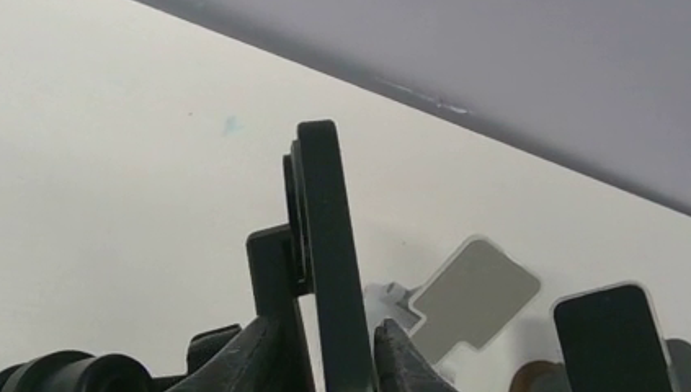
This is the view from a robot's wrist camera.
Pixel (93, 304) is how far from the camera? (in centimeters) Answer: 40.6 cm
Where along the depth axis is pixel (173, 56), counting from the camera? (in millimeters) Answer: 509 mm
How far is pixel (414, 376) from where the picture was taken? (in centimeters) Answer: 10.3 cm
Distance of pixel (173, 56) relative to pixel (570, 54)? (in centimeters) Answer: 31.8 cm
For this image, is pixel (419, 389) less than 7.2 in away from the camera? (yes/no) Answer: Yes
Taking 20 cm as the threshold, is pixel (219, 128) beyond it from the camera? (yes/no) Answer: Yes
